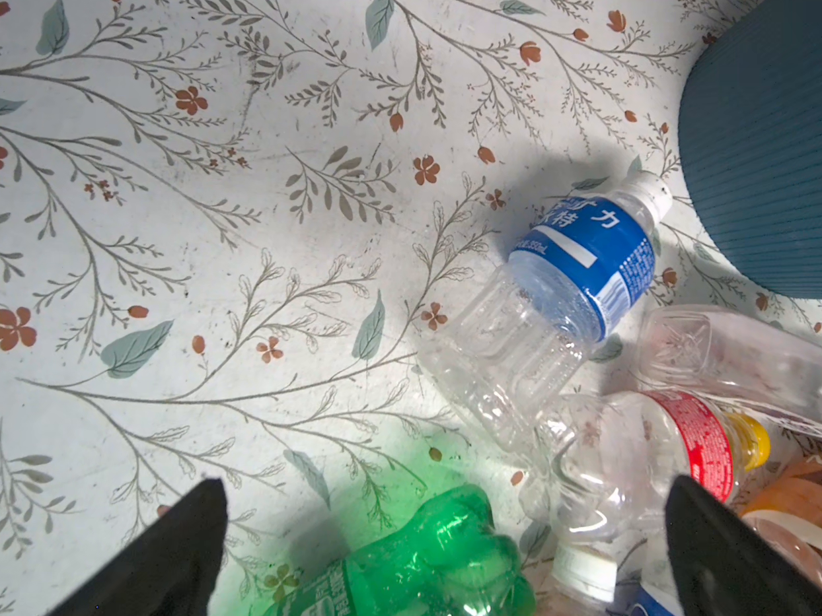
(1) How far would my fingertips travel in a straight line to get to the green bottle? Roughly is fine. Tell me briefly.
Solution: Around 13 cm, I'd say.
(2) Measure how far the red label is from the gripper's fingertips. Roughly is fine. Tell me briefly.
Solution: roughly 19 cm
